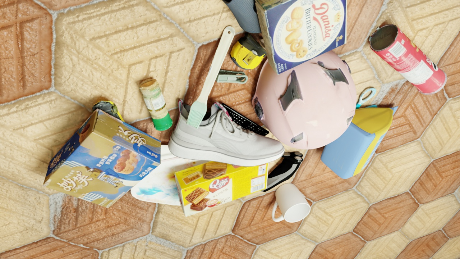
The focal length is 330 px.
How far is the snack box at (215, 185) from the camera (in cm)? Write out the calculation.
Edges: (178, 195), (267, 166)
Real size across the line of sight: about 23.7 cm
Size in pixels = sqrt((267 - 178)^2 + (195 - 166)^2) = 94 px
Depth = focal length * real size / size in pixels = 330 * 23.7 / 94 = 83.2 cm
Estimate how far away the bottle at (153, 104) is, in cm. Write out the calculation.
Edges: (146, 78), (165, 130)
Real size across the line of sight: about 11.5 cm
Size in pixels = sqrt((165 - 146)^2 + (130 - 78)^2) = 55 px
Depth = focal length * real size / size in pixels = 330 * 11.5 / 55 = 69.0 cm
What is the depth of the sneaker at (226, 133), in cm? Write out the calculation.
Edges: (172, 133), (284, 147)
Real size across the line of sight: about 25.3 cm
Size in pixels = sqrt((284 - 172)^2 + (147 - 133)^2) = 113 px
Depth = focal length * real size / size in pixels = 330 * 25.3 / 113 = 73.9 cm
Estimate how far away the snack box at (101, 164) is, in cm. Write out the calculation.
Edges: (44, 185), (160, 142)
Real size across the line of sight: about 26.3 cm
Size in pixels = sqrt((160 - 44)^2 + (185 - 142)^2) = 124 px
Depth = focal length * real size / size in pixels = 330 * 26.3 / 124 = 70.0 cm
